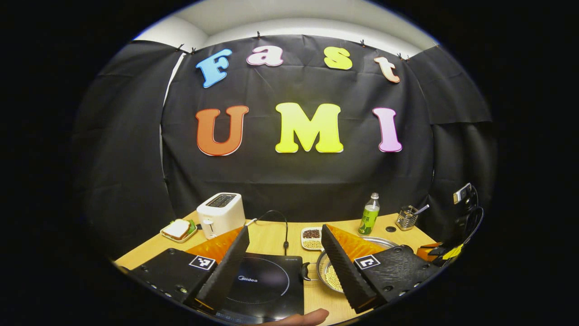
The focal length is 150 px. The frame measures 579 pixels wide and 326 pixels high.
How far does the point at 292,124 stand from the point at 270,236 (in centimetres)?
58.5

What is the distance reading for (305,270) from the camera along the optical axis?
272 mm

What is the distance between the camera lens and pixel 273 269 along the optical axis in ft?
0.915

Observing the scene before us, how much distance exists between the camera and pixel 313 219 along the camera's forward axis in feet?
2.323

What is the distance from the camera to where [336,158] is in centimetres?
68.9

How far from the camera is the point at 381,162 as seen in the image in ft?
2.168

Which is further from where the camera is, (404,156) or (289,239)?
(404,156)

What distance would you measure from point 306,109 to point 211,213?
0.666 meters

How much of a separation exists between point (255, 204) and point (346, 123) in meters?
0.670

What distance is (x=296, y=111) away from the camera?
68.0 centimetres

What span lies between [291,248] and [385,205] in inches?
23.38

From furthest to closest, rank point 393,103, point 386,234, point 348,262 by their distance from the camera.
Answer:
point 393,103, point 386,234, point 348,262

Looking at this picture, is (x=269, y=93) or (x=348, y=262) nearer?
(x=348, y=262)

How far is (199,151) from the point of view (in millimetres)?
678

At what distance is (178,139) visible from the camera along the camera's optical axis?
2.139 ft

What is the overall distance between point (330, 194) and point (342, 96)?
1.969 ft

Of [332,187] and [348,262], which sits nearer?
[348,262]

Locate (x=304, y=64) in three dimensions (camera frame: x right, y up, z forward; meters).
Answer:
(0.096, 0.660, 0.634)

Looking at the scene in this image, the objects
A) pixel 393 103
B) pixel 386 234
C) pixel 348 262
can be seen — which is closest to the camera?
pixel 348 262

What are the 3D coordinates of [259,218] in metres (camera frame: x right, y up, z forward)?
(-0.148, -0.316, 0.708)

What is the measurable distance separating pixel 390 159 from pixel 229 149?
86.5cm

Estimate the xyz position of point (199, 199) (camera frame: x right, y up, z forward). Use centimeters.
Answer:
(-51.2, -22.7, 71.1)

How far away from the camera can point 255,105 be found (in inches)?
26.42
